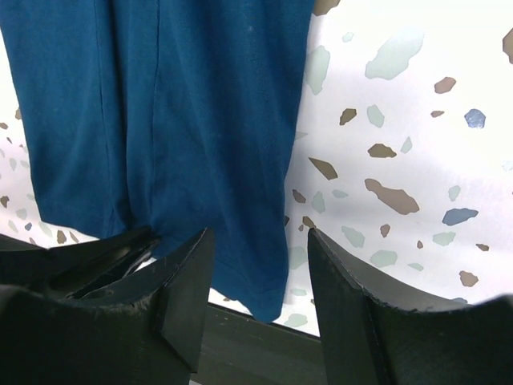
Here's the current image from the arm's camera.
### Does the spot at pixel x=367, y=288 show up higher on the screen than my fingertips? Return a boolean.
False

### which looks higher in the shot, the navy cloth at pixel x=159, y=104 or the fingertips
The navy cloth at pixel x=159, y=104

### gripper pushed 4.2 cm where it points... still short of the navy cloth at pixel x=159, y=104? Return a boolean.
true

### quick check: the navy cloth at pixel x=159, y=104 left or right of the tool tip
Left!

